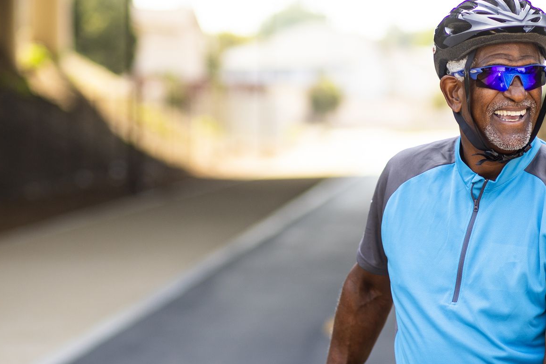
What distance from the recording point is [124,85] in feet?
160

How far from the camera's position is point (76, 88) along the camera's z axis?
40.5 m

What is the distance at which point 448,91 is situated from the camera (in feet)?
9.29

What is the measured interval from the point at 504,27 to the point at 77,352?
26.1 ft

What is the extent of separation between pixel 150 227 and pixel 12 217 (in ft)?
11.1

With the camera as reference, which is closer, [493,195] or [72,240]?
[493,195]

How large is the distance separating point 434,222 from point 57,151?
29.0m

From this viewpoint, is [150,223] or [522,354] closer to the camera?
[522,354]

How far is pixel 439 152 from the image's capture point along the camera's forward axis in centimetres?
294

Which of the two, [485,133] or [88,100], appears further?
[88,100]

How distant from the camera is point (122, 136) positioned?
38216 mm

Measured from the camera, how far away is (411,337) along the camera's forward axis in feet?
9.08

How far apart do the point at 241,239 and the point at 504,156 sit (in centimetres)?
1611

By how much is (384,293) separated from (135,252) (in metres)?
14.2

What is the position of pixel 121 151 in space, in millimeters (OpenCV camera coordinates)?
(-4829, -985, 36842)

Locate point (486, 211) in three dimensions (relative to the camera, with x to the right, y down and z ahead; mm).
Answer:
(503, 69, 2691)

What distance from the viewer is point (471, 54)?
2728 mm

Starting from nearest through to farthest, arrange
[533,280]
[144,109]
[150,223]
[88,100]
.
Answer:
[533,280], [150,223], [88,100], [144,109]

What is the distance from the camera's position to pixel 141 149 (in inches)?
1373

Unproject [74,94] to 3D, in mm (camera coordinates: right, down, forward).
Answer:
(-6680, -2937, 39038)

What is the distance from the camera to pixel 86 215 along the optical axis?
23361mm

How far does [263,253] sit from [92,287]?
148 inches

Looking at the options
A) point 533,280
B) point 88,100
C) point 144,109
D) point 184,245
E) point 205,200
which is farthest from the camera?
point 144,109
